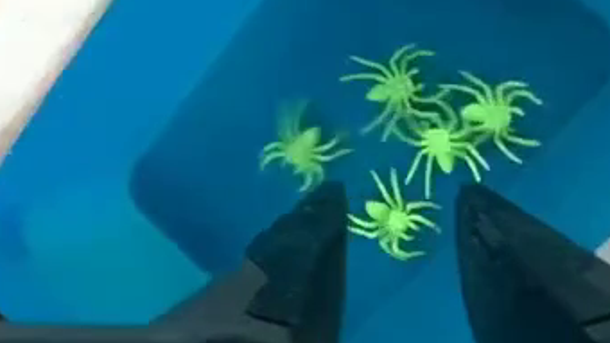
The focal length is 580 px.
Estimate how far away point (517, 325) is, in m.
0.076
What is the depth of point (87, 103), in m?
0.167
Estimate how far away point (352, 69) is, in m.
0.201
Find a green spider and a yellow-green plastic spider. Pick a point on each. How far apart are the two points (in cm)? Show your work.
Green spider: at (490, 112), depth ≈ 19.4 cm
Yellow-green plastic spider: at (392, 225), depth ≈ 20.6 cm
Gap in the image plane ≈ 5.1 cm
Depth gap = 20.6 - 19.4 = 1.2 cm
Distance = √(gap in the image plane² + depth gap²) = √(5.1² + 1.2²) = 5.2 cm
